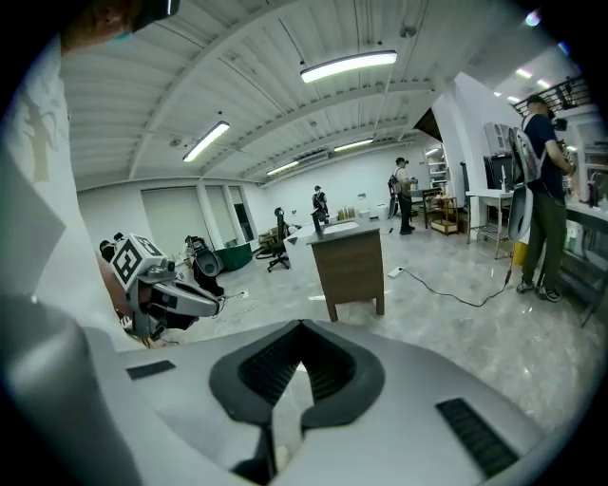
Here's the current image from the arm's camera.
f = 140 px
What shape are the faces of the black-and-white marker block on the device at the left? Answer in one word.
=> Square
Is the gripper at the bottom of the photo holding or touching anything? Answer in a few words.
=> No, nothing visible
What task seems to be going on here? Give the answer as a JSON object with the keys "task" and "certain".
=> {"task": "people wearing backpacks working at tables in a workshop, perhaps recording with hand-held grippers", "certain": false}
Looking at this photo, what's the depth of the brown desk @ (349, 264)? Reply in plain English.
=> Looks like 0.96m.
